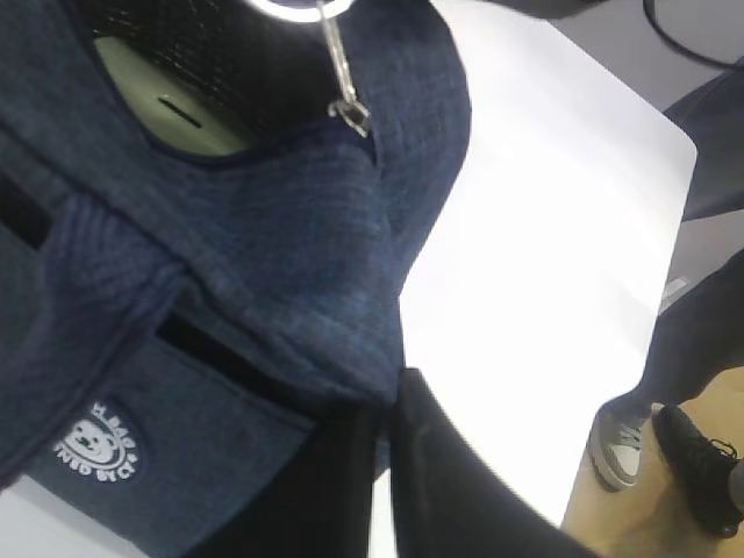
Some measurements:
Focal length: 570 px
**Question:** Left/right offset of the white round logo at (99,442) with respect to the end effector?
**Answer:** left 7.2 cm

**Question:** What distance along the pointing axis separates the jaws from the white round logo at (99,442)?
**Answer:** 2.0 cm

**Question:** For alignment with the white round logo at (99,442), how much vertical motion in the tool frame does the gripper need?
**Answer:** down 2.0 cm

